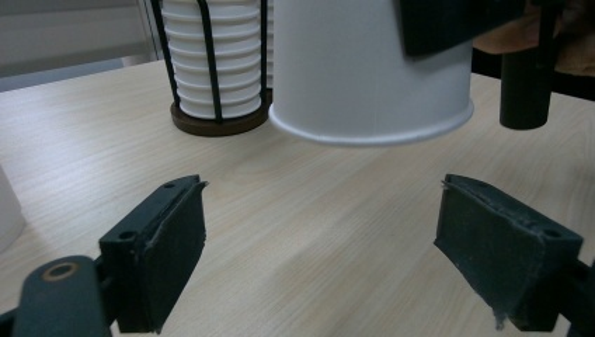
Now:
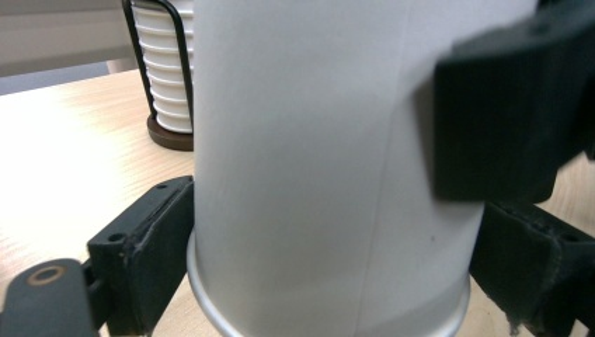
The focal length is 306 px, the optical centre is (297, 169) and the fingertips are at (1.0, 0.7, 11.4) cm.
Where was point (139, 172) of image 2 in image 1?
[164, 156]
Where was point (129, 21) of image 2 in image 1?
[155, 10]
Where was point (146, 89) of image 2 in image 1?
[170, 76]
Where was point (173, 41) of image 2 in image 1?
[199, 27]
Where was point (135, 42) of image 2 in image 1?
[160, 30]
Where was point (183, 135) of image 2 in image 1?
[207, 121]
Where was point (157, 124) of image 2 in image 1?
[181, 111]
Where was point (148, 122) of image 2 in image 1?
[171, 110]
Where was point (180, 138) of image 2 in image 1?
[204, 124]
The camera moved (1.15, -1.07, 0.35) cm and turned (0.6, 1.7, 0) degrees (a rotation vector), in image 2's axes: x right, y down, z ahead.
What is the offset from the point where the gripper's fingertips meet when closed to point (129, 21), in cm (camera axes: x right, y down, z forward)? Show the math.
Same point in image 1: (155, 10)
Lens distortion: small
With the camera's turn undone = (155, 10) rotated by (-0.6, -1.7, 0) degrees = (145, 12)
Disparity in x = 145 − 129 = 16 px
Pixels from centre = 145 − 297 = -152 px
Depth = (focal length × move right − pixels from centre × move ahead) ÷ disparity = (306 × 1.15 − (-152) × 0.35) ÷ 16 = (351.9 − (-53.2)) ÷ 16 = 405.1 ÷ 16 = 25.3 cm
Right of the camera = (x − centre x) × depth ÷ focal length = (129 − 297) × 25.3 ÷ 306 = -13.9 cm
Down from the camera = (y − centre y) × depth ÷ focal length = (21 − 169) × 25.3 ÷ 306 = -12.2 cm
From the fingertips = (right, down, depth) − fingertips = (-13.9, -12.2, 25.3) − (1.0, 0.7, 11.4) = (-14.9, -12.9, 13.9) cm
If I closed now, would that point be between the fingertips? no
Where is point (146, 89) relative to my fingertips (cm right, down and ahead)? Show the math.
Same point in image 1: (170, 76)
Lens distortion: small
With the camera's turn undone = (170, 76) rotated by (-0.6, -1.7, 0) degrees = (160, 78)
Disparity in x = 160 − 146 = 14 px
Pixels from centre = 160 − 297 = -137 px
Depth = (focal length × move right − pixels from centre × move ahead) ÷ disparity = (306 × 1.15 − (-137) × 0.35) ÷ 14 = (351.9 − (-47.95)) ÷ 14 = 399.85 ÷ 14 = 28.6 cm
Right of the camera = (x − centre x) × depth ÷ focal length = (146 − 297) × 28.6 ÷ 306 = -14.1 cm
Down from the camera = (y − centre y) × depth ÷ focal length = (89 − 169) × 28.6 ÷ 306 = -7.5 cm
From the fingertips = (right, down, depth) − fingertips = (-14.1, -7.5, 28.6) − (1.0, 0.7, 11.4) = (-15.1, -8.2, 17.2) cm
If I closed now, would that point be between the fingertips? no
